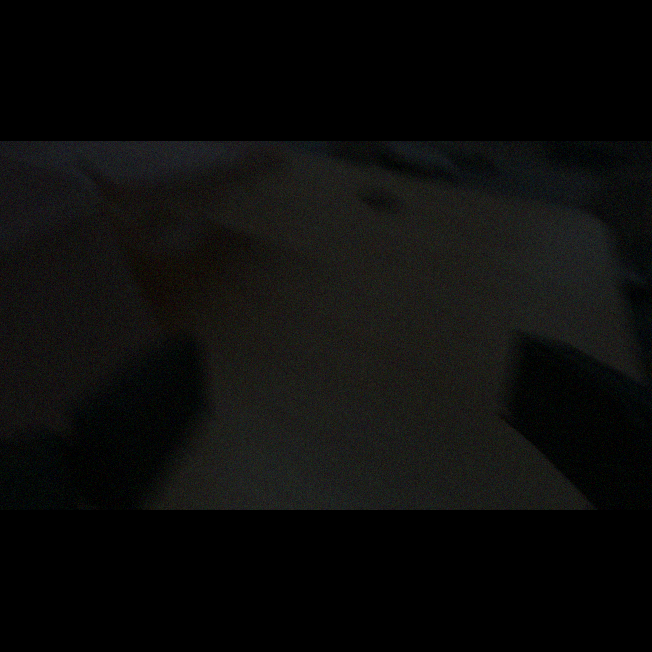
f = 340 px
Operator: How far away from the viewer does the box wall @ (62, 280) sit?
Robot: 14.6 centimetres.
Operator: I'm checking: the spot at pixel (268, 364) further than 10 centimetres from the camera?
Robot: Yes.
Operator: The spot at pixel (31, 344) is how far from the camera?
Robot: 14.4 centimetres.
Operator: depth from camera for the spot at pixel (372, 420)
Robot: 20.9 centimetres.
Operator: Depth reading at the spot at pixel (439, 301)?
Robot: 28.6 centimetres.
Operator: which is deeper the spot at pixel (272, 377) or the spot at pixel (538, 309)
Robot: The spot at pixel (538, 309).
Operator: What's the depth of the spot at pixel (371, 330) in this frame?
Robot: 26.1 centimetres.
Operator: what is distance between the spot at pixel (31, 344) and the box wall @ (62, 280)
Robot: 3.1 centimetres.
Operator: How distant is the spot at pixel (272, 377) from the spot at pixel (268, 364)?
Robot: 1.1 centimetres.
